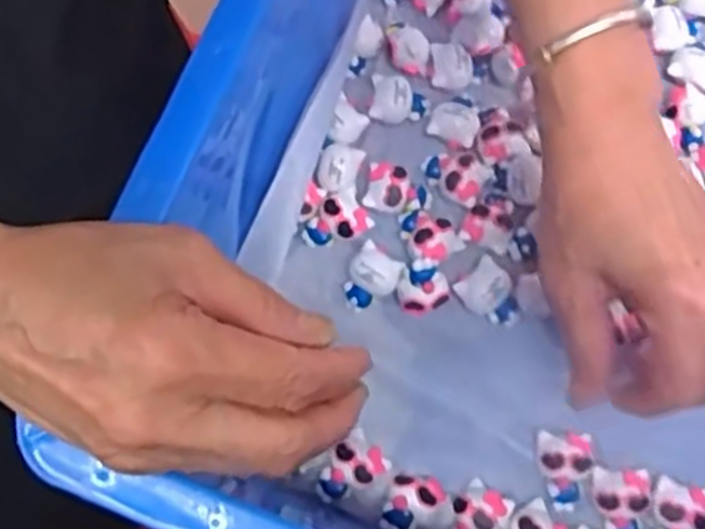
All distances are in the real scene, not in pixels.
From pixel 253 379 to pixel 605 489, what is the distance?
8.80 inches

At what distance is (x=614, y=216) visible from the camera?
0.33m

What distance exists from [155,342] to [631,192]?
18.5 centimetres

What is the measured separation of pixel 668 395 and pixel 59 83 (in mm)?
312

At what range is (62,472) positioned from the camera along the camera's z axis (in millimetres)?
298

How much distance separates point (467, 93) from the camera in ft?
1.53

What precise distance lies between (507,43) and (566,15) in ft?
0.45

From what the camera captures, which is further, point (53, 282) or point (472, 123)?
point (472, 123)

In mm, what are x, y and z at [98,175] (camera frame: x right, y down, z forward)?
(-129, -45, 436)

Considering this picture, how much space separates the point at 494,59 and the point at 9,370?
306mm

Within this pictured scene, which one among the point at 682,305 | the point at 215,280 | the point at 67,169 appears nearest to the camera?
the point at 215,280

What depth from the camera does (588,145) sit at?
0.33 metres

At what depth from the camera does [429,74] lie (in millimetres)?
472

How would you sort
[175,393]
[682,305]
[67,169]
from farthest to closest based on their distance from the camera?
[67,169] > [682,305] > [175,393]

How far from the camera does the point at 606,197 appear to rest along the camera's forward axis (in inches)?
12.98

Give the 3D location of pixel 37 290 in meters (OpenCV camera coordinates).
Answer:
(-0.095, 0.008, 0.261)

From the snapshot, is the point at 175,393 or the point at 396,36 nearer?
the point at 175,393

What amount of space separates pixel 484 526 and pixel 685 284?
152 mm

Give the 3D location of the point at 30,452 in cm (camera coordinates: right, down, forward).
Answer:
(-10.9, 6.3, 29.7)

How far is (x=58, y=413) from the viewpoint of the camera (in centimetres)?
26.7

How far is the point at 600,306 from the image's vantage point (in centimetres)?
35.0

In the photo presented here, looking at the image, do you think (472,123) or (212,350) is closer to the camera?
(212,350)

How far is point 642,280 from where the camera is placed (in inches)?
12.93
